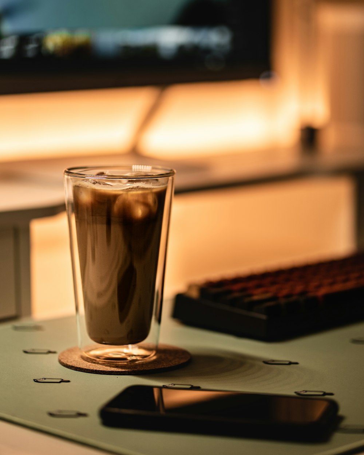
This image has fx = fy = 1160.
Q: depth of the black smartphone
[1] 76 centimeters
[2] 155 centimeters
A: [1]
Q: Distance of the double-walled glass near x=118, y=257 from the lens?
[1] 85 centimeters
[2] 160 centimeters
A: [1]
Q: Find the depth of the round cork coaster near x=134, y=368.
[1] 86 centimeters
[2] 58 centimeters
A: [1]
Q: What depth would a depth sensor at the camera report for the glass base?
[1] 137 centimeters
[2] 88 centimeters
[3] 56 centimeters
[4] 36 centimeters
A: [2]
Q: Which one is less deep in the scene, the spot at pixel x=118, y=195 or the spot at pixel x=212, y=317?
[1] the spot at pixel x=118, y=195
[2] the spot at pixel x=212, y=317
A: [1]
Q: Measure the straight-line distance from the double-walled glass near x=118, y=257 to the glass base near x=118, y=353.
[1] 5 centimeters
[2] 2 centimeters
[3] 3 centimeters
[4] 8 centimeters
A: [4]
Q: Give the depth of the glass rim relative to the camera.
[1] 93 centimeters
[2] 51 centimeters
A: [1]
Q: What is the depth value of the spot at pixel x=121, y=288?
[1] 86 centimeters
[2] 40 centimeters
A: [1]
